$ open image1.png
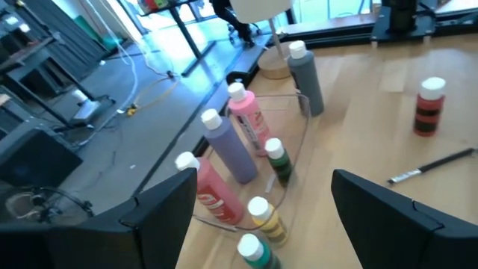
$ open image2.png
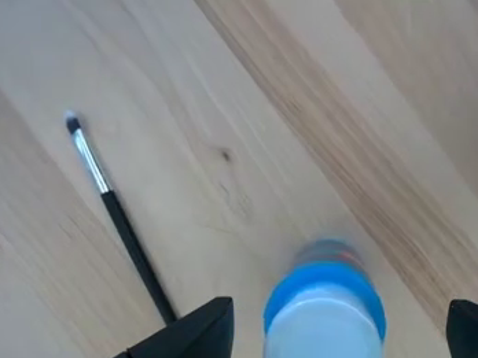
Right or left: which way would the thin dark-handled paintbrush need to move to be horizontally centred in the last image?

right

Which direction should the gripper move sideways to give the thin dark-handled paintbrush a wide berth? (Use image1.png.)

left

